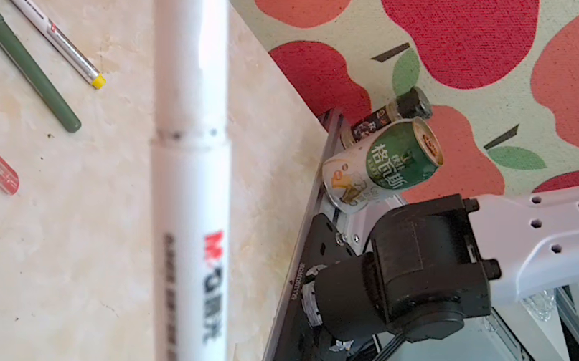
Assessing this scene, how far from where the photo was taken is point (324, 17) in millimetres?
632

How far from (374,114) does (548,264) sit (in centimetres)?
33.2

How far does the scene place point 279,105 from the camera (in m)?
0.57

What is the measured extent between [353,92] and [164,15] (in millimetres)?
642

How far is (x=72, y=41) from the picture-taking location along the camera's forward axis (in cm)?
34.1

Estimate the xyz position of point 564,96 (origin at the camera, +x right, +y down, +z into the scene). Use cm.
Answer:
(30.7, -9.2, 64.4)

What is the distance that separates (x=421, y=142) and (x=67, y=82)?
348mm

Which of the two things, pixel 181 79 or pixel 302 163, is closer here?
pixel 181 79

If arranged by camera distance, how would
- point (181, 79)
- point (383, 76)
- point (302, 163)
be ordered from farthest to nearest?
point (383, 76) → point (302, 163) → point (181, 79)

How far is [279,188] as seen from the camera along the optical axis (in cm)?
49.8

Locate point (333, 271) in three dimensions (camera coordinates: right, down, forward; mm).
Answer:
(32, 73, 432)

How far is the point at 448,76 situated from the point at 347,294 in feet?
1.12

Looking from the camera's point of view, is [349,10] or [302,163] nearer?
[302,163]

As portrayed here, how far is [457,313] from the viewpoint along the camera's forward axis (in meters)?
0.37

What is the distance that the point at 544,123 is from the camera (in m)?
0.67

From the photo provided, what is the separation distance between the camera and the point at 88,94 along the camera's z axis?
13.16 inches

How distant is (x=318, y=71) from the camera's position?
2.209ft

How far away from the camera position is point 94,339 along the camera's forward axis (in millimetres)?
266

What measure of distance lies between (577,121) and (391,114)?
0.694ft

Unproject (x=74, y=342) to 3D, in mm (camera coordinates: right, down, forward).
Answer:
(-123, 86, 254)

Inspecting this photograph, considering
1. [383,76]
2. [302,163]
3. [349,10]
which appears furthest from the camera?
[383,76]

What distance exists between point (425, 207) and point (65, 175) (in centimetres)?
26.1

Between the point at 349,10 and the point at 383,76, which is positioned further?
the point at 383,76
